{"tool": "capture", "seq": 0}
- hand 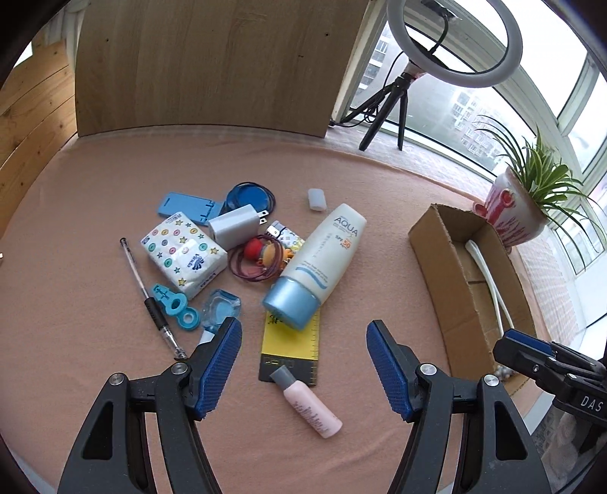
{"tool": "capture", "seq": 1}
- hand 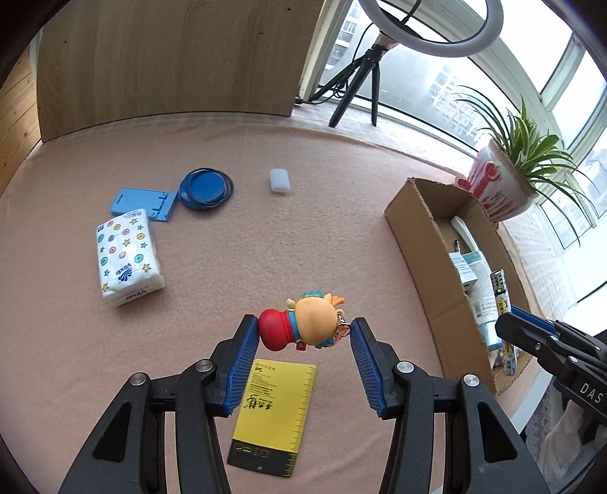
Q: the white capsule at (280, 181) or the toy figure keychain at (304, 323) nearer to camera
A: the toy figure keychain
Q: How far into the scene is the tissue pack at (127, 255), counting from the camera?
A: 0.145 m
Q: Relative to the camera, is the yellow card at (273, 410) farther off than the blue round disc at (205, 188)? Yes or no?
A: no
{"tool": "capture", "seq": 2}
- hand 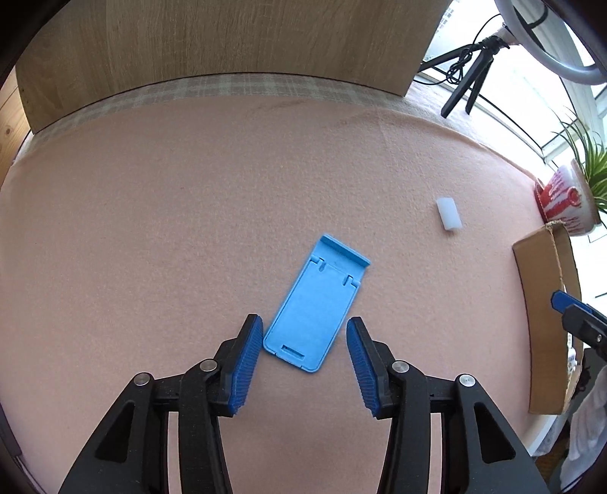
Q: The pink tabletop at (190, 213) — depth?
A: 0.134 m
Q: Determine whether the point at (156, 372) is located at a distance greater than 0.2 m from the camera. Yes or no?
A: no
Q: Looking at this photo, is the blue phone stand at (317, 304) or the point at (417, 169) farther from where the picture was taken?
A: the point at (417, 169)
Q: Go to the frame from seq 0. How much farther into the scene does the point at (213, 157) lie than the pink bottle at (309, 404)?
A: 0.145 m
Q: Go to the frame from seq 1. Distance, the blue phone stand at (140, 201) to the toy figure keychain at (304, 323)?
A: 0.211 m
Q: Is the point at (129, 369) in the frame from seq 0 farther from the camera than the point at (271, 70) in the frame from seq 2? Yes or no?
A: no
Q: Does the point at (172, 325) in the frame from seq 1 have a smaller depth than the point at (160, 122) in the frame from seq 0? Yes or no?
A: yes
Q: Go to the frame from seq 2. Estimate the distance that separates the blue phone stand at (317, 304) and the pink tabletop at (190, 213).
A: 0.097 m
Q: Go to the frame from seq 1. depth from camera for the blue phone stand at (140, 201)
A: 0.196 m
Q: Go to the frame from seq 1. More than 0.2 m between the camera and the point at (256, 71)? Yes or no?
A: yes
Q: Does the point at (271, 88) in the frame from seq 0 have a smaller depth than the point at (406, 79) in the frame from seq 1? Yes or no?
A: yes
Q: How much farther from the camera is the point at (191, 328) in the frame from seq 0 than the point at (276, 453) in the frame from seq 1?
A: 0.046 m
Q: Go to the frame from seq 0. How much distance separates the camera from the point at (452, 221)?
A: 0.299 m
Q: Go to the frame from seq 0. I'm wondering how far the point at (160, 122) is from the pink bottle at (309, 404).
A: 0.486 m
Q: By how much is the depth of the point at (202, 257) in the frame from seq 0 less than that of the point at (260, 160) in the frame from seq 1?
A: 0.090 m
